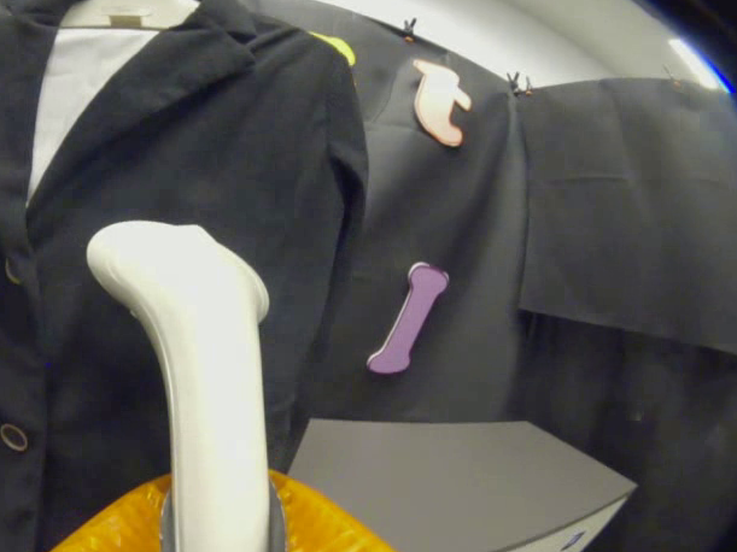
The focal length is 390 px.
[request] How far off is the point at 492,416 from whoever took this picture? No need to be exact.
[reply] Depth: 99 cm.
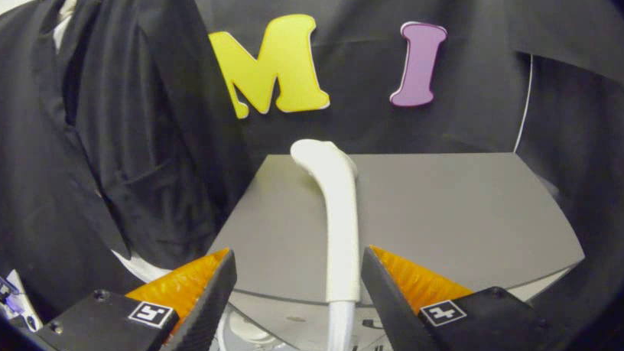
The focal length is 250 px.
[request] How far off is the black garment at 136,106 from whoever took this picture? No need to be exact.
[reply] Depth: 23 cm.
